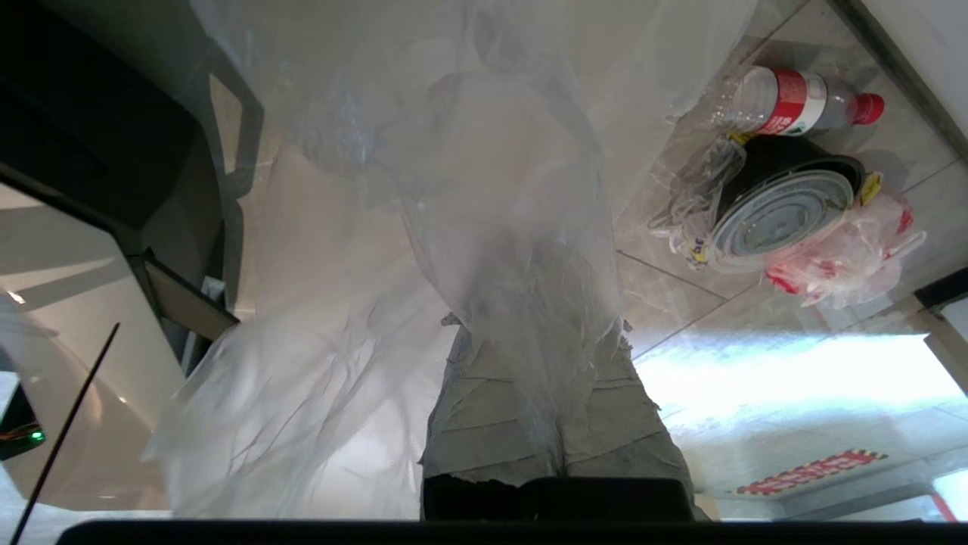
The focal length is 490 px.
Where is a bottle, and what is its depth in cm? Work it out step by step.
Position in the image: (788, 103)
Edge pixels: (803, 134), (808, 73)
Size in pixels = sqrt((808 - 803)^2 + (134 - 73)^2) = 61 px
True size: about 6.2 cm
Depth = focal length * true size / size in pixels = 490 * 6.2 / 61 = 49.8 cm
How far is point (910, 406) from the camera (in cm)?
160.6
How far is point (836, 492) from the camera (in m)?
2.494
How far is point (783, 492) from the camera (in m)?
2.368
